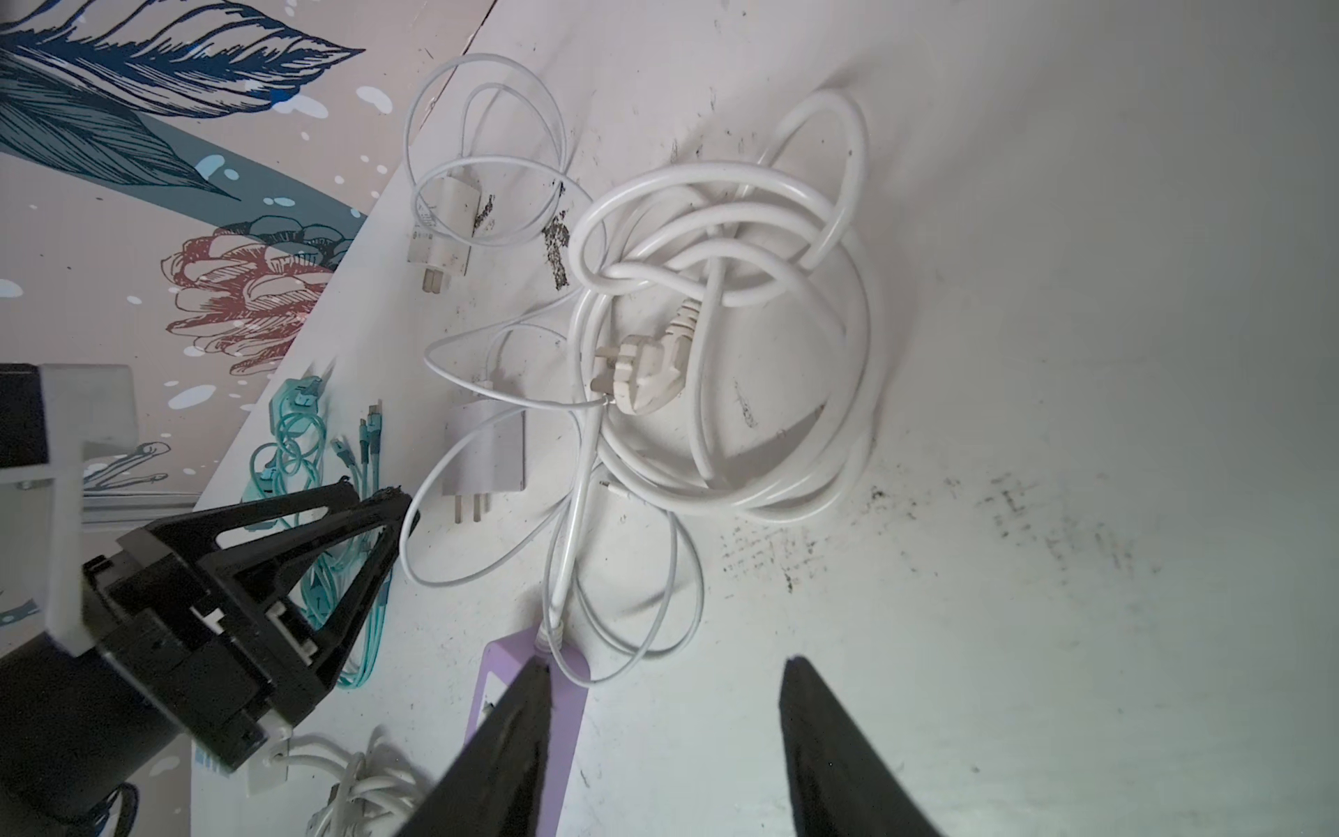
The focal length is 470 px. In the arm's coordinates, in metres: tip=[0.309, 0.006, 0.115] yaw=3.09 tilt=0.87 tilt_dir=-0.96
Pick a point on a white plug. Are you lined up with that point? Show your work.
White plug: at (644, 376)
Going straight down, the gripper lands at: (824, 596)
Gap right in the image ≈ -0.065 m
Gap up in the image ≈ 0.085 m
Image right, in the arm's axes = (cos(yaw), sin(yaw)) = (cos(3.09), sin(3.09)) = (-0.999, 0.052)
Image up, in the arm's axes = (-sin(yaw), cos(yaw)) = (-0.052, -0.999)
Move = gap right × image right + gap up × image up = -0.065 × (-0.999, 0.052) + 0.085 × (-0.052, -0.999) = (0.061, -0.088) m
New position = tip + move = (0.309, 0.006) + (0.061, -0.088) = (0.370, -0.082) m
Length of the move = √(0.061² + (-0.088)²) = 0.107 m
Lined up (within 0.02 m)? 0.107 ≥ 0.02, so no
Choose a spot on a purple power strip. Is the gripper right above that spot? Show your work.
Purple power strip: at (509, 652)
Going straight down, the gripper lands at: (824, 596)
Gap right in the image ≈ -0.148 m
Gap up in the image ≈ -0.035 m
Image right, in the arm's axes = (cos(yaw), sin(yaw)) = (cos(3.09), sin(3.09)) = (-0.999, 0.052)
Image up, in the arm's axes = (-sin(yaw), cos(yaw)) = (-0.052, -0.999)
Move = gap right × image right + gap up × image up = -0.148 × (-0.999, 0.052) + (-0.035) × (-0.052, -0.999) = (0.150, 0.027) m
New position = tip + move = (0.309, 0.006) + (0.150, 0.027) = (0.459, 0.033) m
Length of the move = √(0.150² + 0.027²) = 0.152 m
Lined up (within 0.02 m)? 0.152 ≥ 0.02, so no
